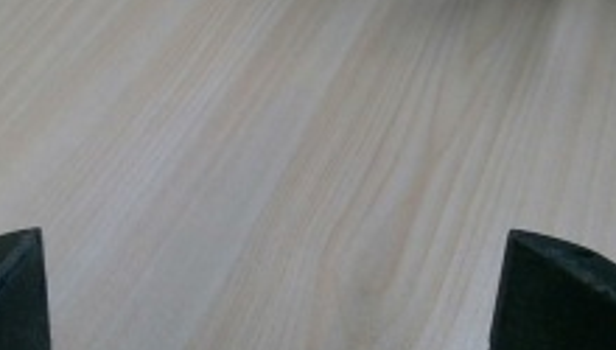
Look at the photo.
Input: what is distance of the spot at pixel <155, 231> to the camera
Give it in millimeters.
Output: ~159 millimeters
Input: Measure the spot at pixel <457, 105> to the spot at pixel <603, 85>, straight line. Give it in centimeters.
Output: ~5.5 centimeters
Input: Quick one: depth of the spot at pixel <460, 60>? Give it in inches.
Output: ~8.8 inches
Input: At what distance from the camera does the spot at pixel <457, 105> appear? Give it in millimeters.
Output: ~208 millimeters
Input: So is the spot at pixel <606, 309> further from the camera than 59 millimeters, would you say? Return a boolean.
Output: true
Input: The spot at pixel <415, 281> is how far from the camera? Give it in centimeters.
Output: ~16.2 centimeters
